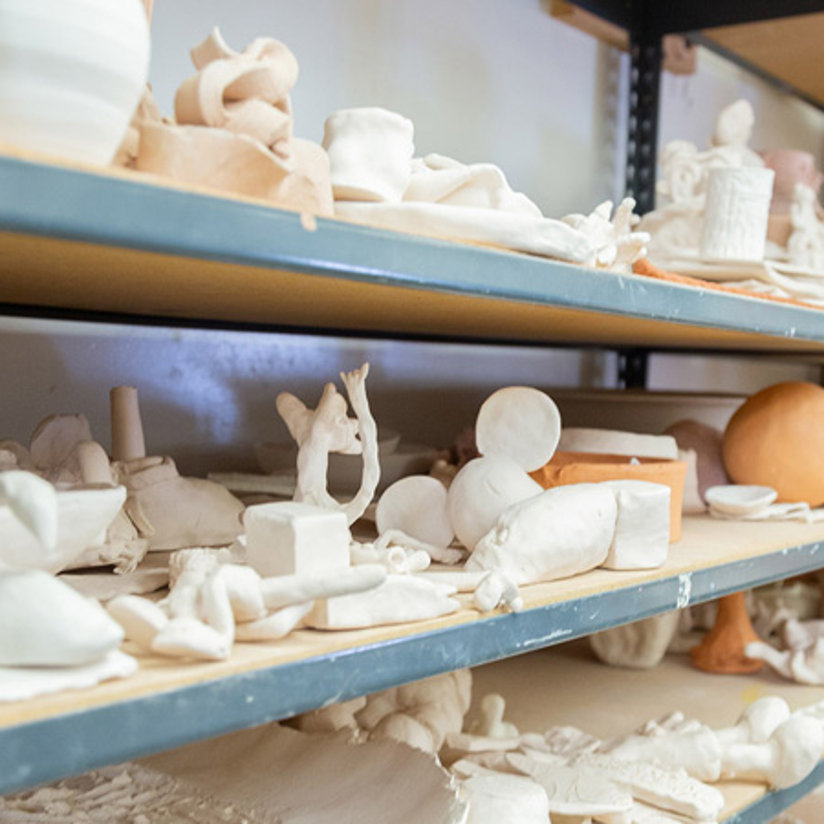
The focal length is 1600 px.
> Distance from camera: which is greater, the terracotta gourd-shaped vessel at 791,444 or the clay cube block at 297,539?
The terracotta gourd-shaped vessel.
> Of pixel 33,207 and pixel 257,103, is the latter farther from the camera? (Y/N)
Y.
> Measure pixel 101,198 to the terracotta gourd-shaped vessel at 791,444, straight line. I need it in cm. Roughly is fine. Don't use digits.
Eighty-nine centimetres.
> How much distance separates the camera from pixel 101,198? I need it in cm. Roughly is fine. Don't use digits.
Eighty-five centimetres.
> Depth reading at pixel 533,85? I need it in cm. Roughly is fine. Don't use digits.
One hundred eighty-two centimetres.
